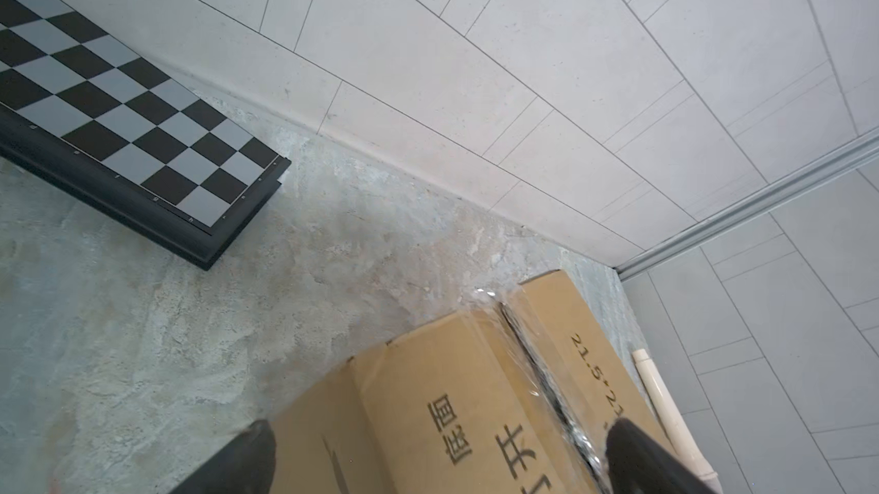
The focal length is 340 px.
Query: Align with the black-and-white checkered board case @ x=97, y=98: left or right?
Options: left | right
Result: left
Query: Find how much the black-and-white checkered board case @ x=97, y=98 is above or below the end effector axis, per the wrist camera.
Options: down by 6.0 cm | up by 6.0 cm
Result: up by 6.0 cm
Query: Is the carton @ x=443, y=423 beyond where the jaws end up after a 1.9 cm advance along their pointing direction?
Options: Yes | No
Result: Yes
Query: Camera distance of the black-and-white checkered board case @ x=97, y=98?
Options: 13.9 cm | 27.7 cm | 55.2 cm
Result: 27.7 cm
